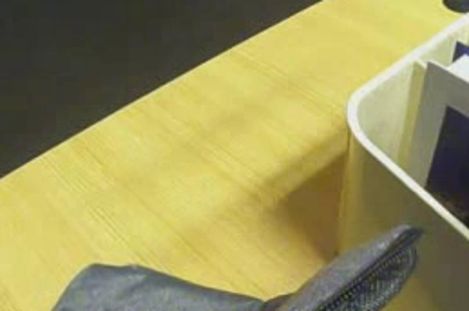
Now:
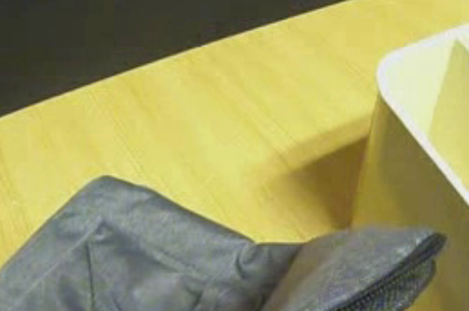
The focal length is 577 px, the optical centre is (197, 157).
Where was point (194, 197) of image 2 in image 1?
[176, 254]
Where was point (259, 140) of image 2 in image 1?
[226, 180]
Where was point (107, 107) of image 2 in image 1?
[66, 173]
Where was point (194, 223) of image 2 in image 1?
[197, 295]
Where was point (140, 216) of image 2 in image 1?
[141, 298]
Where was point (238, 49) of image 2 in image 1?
[186, 91]
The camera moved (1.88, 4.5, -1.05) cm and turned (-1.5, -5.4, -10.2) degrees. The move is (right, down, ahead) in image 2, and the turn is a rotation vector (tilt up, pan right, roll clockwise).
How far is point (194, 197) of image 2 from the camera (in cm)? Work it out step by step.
In image 1: (176, 254)
Lens distortion: too large to triangulate
Estimated depth ≈ 53.1 cm
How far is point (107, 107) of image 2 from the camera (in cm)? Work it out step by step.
In image 1: (66, 173)
Lens distortion: too large to triangulate
Estimated depth ≈ 62.2 cm
